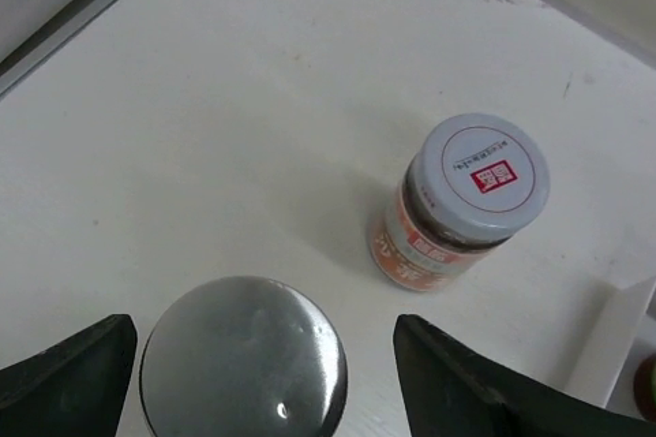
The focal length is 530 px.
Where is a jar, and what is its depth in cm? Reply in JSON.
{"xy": [475, 185], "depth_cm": 23.7}
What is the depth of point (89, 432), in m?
0.117
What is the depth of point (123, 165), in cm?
32.6
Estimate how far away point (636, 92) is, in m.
0.394
